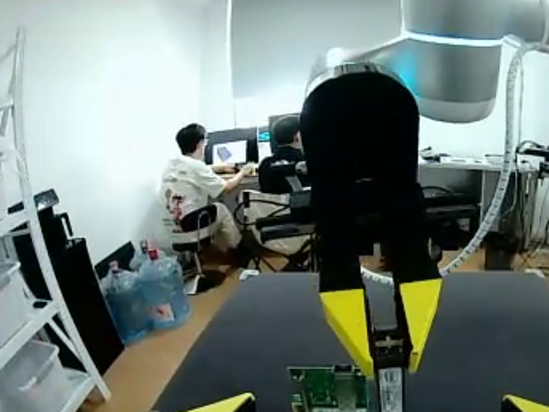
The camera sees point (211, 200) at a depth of two hundred forty-two centimetres.
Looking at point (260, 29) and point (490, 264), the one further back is point (260, 29).
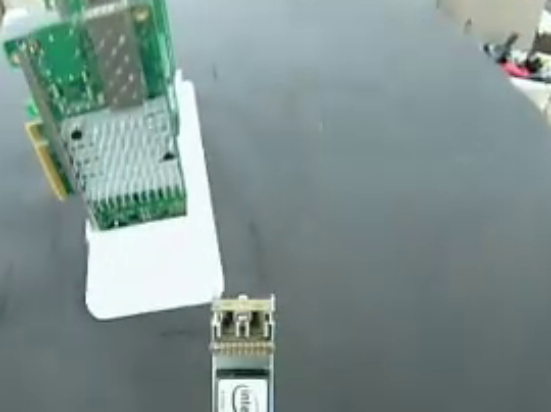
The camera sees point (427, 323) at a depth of twenty-two centimetres.
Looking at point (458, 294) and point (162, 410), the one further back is point (458, 294).
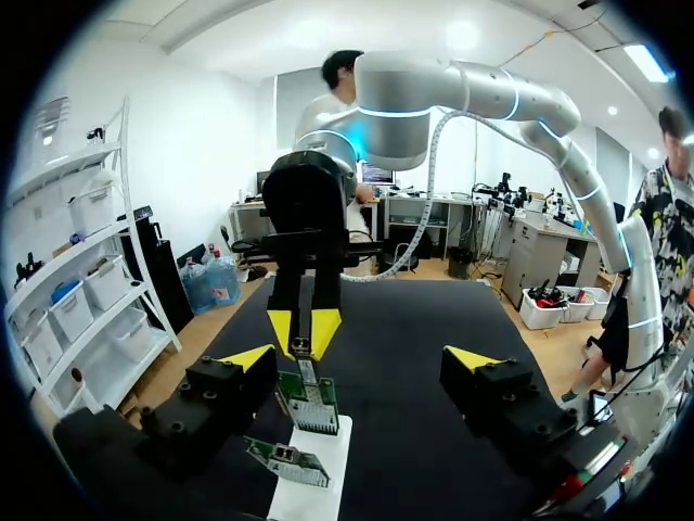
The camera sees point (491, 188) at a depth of two hundred nine centimetres.
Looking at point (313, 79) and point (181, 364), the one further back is point (313, 79).
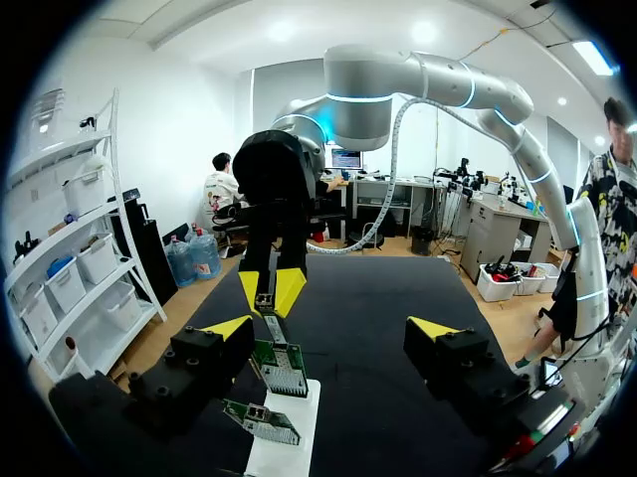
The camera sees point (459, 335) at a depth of seven centimetres.
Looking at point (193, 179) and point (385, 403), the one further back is point (193, 179).
